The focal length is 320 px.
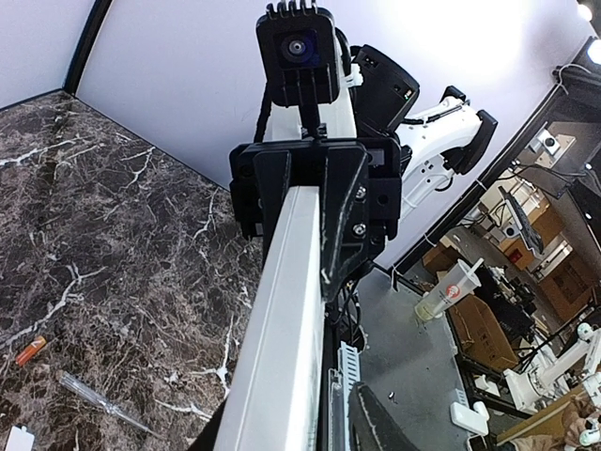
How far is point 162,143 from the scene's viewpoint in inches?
28.81

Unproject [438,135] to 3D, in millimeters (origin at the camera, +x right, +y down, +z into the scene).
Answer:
(175, -110, 352)

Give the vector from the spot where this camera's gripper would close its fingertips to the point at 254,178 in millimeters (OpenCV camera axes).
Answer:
(-25, -82, 96)

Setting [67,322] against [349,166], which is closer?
[349,166]

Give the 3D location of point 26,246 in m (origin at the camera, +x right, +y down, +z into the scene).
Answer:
(-0.340, 0.025, 0.314)

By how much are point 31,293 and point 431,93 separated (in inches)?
31.25

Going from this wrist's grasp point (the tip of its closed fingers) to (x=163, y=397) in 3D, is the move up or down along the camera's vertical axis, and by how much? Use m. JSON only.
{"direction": "down", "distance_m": 0.136}

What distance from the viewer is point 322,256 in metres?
0.118

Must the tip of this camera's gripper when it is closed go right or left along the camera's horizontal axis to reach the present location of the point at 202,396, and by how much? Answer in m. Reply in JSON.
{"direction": "left", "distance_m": 0.109}

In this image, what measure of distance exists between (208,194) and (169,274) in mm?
245

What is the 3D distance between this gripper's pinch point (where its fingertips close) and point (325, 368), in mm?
430

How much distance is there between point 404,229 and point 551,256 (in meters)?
5.566

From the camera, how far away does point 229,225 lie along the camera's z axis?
0.618m

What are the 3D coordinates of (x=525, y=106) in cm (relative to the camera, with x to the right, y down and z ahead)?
(56.6, -29.2, 60.4)

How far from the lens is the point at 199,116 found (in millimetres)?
693

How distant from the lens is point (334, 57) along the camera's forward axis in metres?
0.137

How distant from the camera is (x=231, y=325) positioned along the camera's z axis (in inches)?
17.43

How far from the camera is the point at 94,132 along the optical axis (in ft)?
1.834

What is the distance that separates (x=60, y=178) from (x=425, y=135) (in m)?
0.539

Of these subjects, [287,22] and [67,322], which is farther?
[67,322]

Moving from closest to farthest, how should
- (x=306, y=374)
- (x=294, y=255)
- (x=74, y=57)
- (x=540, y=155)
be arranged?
1. (x=306, y=374)
2. (x=294, y=255)
3. (x=74, y=57)
4. (x=540, y=155)

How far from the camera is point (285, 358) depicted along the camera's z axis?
68mm

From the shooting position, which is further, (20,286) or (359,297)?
(359,297)

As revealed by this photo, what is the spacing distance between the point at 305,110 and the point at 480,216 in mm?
768

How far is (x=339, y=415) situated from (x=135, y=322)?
31.5cm

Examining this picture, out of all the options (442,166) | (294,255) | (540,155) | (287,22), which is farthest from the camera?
(540,155)

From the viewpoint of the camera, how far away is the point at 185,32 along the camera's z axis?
59.7 centimetres
